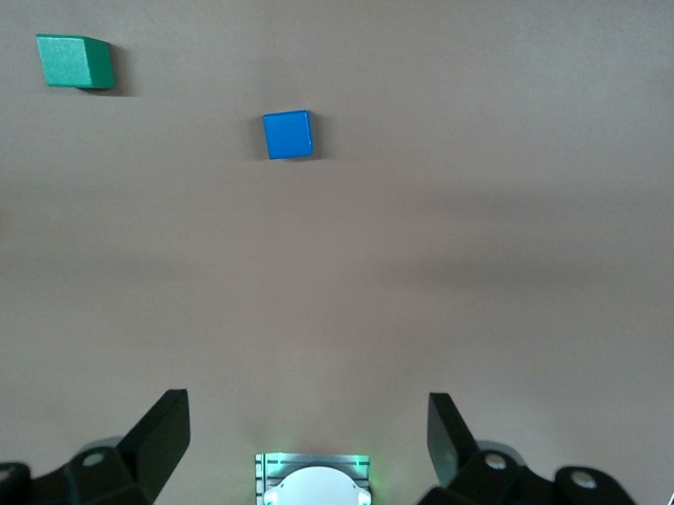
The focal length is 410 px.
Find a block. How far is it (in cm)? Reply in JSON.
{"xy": [76, 60], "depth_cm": 42.0}
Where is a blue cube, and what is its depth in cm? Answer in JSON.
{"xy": [286, 128], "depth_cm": 45.7}
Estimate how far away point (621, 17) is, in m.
0.468
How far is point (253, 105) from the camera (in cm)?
48.9
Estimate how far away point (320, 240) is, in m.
0.552
